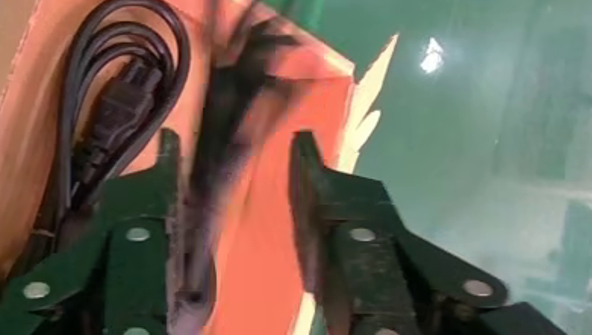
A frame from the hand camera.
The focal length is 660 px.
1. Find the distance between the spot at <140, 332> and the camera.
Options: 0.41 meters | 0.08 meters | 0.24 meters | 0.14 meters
0.08 meters
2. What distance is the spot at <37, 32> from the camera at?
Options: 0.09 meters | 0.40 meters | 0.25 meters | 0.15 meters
0.25 meters
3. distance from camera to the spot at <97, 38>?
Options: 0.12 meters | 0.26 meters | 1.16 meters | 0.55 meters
0.26 meters
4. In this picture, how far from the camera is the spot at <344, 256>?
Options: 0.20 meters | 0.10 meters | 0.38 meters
0.10 meters
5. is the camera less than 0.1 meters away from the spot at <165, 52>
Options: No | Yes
No
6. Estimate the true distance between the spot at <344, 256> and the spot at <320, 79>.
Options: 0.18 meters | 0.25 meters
0.25 meters
